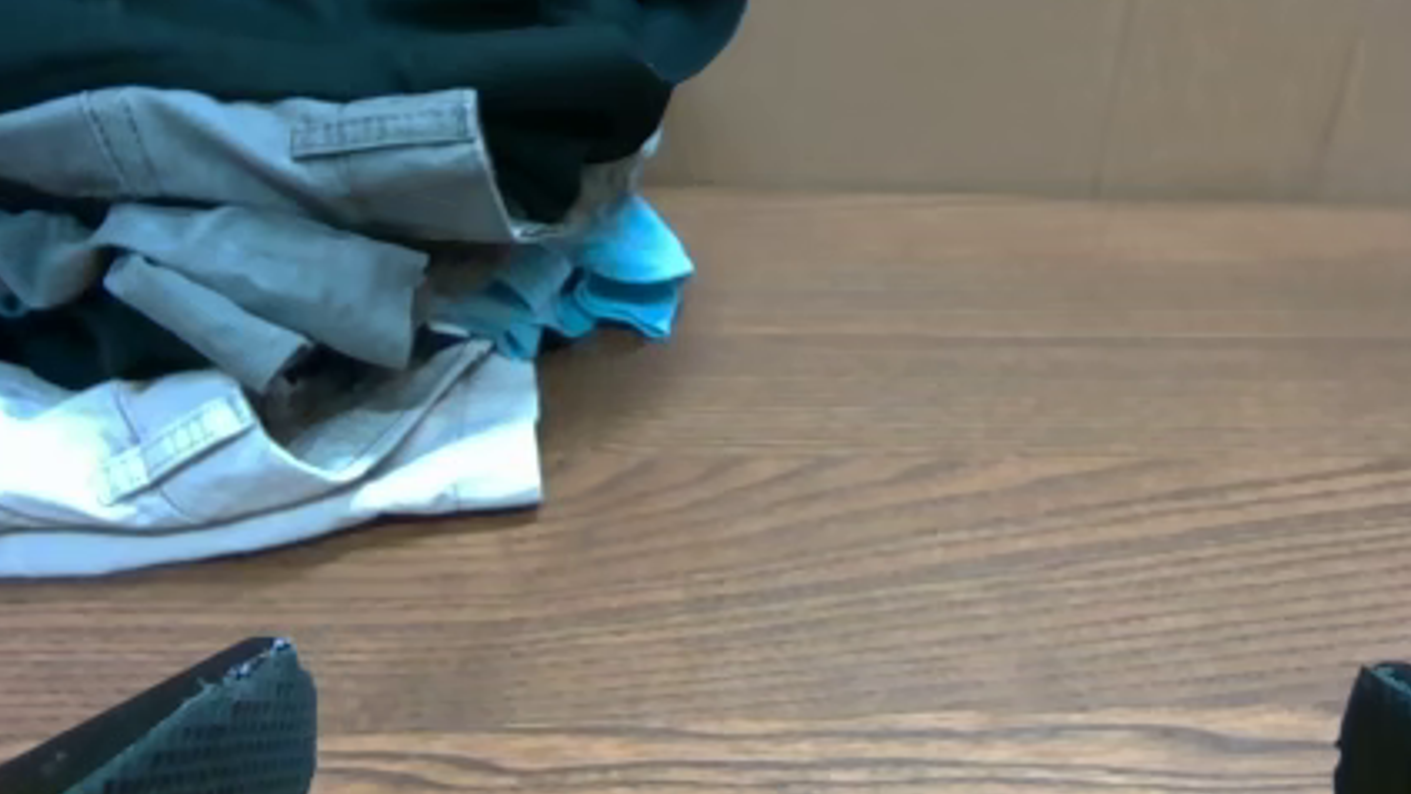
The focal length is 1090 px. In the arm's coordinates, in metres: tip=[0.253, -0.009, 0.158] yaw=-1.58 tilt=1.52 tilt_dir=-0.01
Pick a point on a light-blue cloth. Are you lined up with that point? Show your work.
Light-blue cloth: at (605, 278)
Where the gripper would land if it went straight down: below the picture
Error right in the picture ≈ -0.087 m
Error up in the picture ≈ 0.348 m
Picture right, in the arm's axes = (cos(yaw), sin(yaw)) = (cos(-1.58), sin(-1.58)) = (-0.009, -1.000)
Picture up, in the arm's axes = (-sin(yaw), cos(yaw)) = (1.000, -0.009)
Move = error right × picture right + error up × picture up = -0.087 × (-0.009, -1.000) + 0.348 × (1.000, -0.009) = (0.349, 0.084) m
Target = tip + move = (0.253, -0.009) + (0.349, 0.084) = (0.602, 0.075) m
Distance to move = √(0.349² + 0.084²) = 0.359 m
Lined up (within 0.02 m)? 0.359 ≥ 0.02, so no
